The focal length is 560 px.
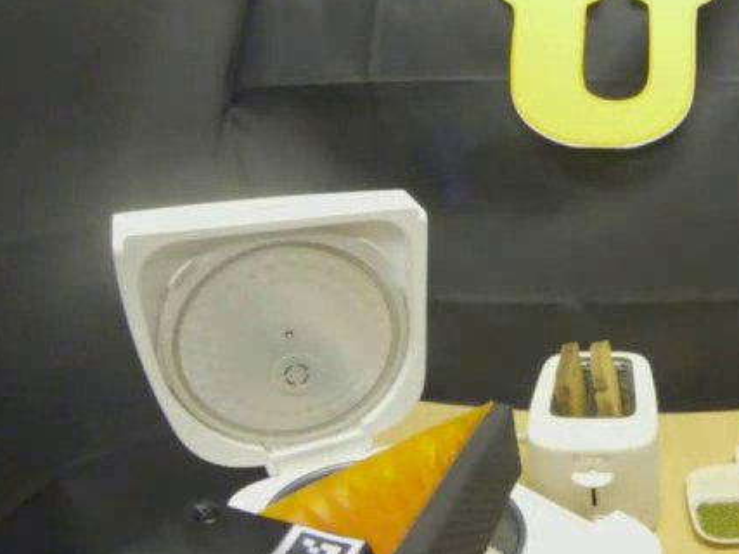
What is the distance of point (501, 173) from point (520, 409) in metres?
0.483

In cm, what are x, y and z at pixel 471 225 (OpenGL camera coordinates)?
(17.2, 9.8, -91.4)

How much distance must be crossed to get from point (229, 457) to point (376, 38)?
31.04 inches

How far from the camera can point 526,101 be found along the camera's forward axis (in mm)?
828

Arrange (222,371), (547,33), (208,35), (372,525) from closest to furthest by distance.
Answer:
(372,525), (222,371), (547,33), (208,35)

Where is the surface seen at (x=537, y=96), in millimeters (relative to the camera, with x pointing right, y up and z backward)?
(262, 333, -819)

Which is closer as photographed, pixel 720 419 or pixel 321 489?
pixel 321 489

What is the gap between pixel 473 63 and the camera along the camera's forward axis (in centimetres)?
84.7

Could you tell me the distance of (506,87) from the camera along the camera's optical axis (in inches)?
32.87

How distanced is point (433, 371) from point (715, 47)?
81.4 centimetres

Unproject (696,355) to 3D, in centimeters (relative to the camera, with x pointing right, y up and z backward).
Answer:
(54.1, -17.6, -82.4)

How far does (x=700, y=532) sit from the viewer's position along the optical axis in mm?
498

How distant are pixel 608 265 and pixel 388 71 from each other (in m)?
0.535

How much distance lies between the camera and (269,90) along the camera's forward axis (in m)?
0.997

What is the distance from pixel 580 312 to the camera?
88.4 centimetres

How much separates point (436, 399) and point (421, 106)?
59.4 cm

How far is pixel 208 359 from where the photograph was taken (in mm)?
425

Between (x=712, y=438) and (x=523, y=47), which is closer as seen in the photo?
(x=712, y=438)

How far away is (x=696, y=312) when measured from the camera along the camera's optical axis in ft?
2.639

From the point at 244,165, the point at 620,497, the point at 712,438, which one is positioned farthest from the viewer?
the point at 244,165

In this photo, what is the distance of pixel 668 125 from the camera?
74.3 centimetres

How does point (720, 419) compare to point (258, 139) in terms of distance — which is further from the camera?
point (258, 139)

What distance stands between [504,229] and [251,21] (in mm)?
678
